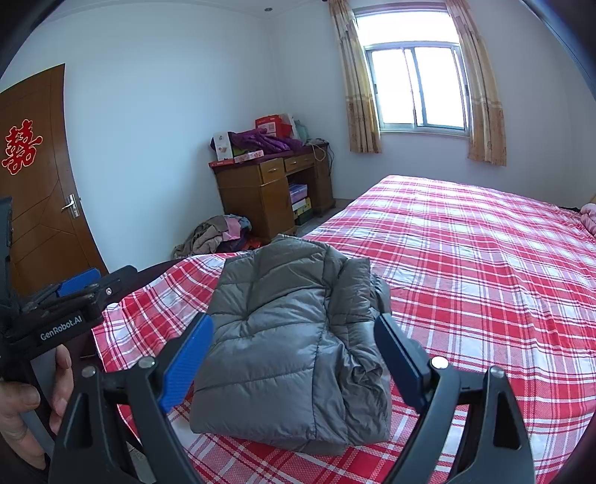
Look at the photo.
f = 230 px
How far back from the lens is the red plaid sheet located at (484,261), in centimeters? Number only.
44.7

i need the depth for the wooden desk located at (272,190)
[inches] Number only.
70.4

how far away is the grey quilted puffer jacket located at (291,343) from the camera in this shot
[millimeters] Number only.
258

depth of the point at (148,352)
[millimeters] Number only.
364

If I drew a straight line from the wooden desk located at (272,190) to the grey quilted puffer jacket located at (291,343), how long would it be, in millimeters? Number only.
1657

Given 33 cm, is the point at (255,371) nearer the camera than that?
yes

